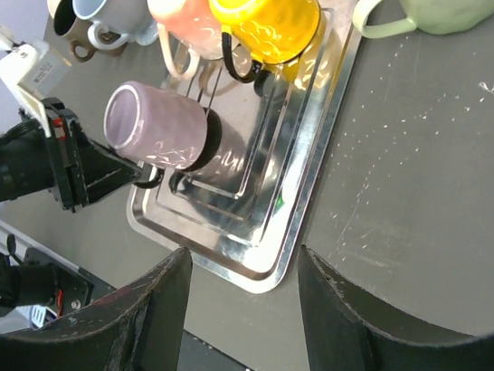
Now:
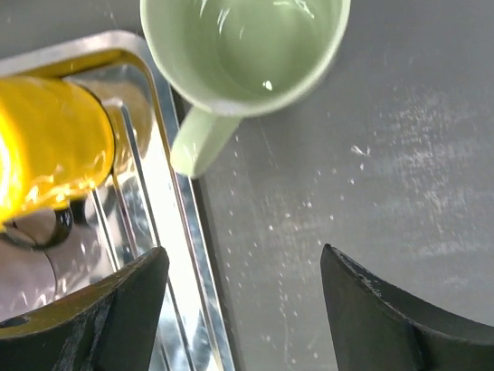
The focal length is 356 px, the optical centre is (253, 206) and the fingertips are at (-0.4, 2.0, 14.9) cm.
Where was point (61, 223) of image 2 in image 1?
[253, 70]
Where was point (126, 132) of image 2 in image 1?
[324, 32]
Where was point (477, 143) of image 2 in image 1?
out of view
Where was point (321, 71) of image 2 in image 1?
out of view
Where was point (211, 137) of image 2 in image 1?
[386, 2]
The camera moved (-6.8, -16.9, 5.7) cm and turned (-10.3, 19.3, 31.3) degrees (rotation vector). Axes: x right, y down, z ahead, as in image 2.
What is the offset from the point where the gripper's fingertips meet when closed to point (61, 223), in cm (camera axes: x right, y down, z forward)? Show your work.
In image 1: (253, 70)
Lens distortion: small
With the camera's turn undone = (253, 70) rotated by (10.3, -19.3, -31.3) degrees = (21, 35)
Disparity in y = 35 - 223 = -188 px
Pixels from centre = 35 - 206 = -171 px
Depth = (focal length * move down - pixels from centre * move ahead) / disparity = (356 * (-16.9) - (-171) * 5.7) / (-188) = (-6016.4 - (-974.7)) / (-188) = -5041.7 / (-188) = 26.8 cm
Right of the camera = (x - centre x) * depth / focal length = (61 - 253) * 26.8 / 356 = -14.5 cm
Down from the camera = (y - centre y) * depth / focal length = (223 - 206) * 26.8 / 356 = 1.3 cm
Offset = (right, down, depth) - fingertips = (-14.5, 1.3, 26.8) - (-0.4, 2.0, 14.9) = (-14.1, -0.7, 11.9) cm
Would closing now pinch that exact spot? no
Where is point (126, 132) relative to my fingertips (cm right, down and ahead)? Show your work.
In image 1: (324, 32)
Lens distortion: small
With the camera's turn undone = (324, 32) rotated by (10.3, -19.3, -31.3) degrees = (73, -41)
Disparity in y = -41 - 132 = -173 px
Pixels from centre = -41 - 206 = -247 px
Depth = (focal length * move down - pixels from centre * move ahead) / disparity = (356 * (-16.9) - (-247) * 5.7) / (-173) = (-6016.4 - (-1407.9)) / (-173) = -4608.5 / (-173) = 26.6 cm
Right of the camera = (x - centre x) * depth / focal length = (126 - 253) * 26.6 / 356 = -9.5 cm
Down from the camera = (y - centre y) * depth / focal length = (132 - 206) * 26.6 / 356 = -5.5 cm
Offset = (right, down, depth) - fingertips = (-9.5, -5.5, 26.6) - (-0.4, 2.0, 14.9) = (-9.1, -7.5, 11.7) cm
Would closing now pinch that exact spot? no
